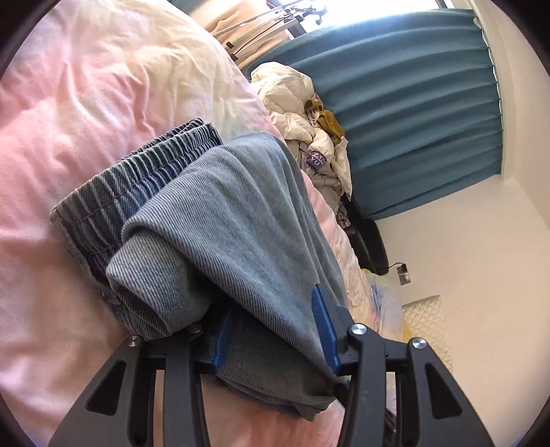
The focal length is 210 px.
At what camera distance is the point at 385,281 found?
1.124 meters

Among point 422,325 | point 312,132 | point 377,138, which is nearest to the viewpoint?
point 312,132

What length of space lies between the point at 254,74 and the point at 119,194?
1028 mm

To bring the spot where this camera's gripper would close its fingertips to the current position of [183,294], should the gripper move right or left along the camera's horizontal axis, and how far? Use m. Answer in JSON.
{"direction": "left", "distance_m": 0.034}

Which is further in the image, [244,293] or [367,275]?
[367,275]

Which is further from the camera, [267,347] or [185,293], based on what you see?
[267,347]

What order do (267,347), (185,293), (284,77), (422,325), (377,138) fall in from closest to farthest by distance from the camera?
(185,293), (267,347), (284,77), (422,325), (377,138)

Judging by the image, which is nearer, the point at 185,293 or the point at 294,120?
the point at 185,293

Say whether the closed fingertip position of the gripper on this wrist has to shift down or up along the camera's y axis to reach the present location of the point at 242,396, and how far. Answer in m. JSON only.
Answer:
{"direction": "down", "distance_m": 0.113}

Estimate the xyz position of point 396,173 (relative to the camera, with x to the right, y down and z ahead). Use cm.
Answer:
(103.6, -52.4, 151.0)

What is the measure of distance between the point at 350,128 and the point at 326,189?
582 mm

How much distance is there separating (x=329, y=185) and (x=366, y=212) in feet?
3.334

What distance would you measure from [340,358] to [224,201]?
0.083 metres

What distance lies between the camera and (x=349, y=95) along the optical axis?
110.1 cm

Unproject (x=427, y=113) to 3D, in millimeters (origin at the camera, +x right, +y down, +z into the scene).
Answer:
(1129, -897, 1051)

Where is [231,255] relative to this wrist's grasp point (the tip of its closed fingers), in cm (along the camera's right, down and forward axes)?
(-1.8, -2.6, -4.4)

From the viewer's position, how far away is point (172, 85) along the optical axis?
179 mm

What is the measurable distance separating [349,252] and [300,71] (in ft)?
3.631

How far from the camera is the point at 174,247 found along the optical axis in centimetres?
7.0

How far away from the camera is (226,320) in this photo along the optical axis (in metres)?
0.085

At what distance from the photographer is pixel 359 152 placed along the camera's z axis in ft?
4.689

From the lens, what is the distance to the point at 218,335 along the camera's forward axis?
0.077 metres

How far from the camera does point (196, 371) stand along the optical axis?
0.061 m

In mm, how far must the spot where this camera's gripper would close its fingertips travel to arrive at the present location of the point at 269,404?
156

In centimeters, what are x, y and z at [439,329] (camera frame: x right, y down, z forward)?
(109.4, 62.7, 96.7)

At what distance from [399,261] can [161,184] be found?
6.057ft

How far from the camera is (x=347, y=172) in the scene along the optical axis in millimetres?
1078
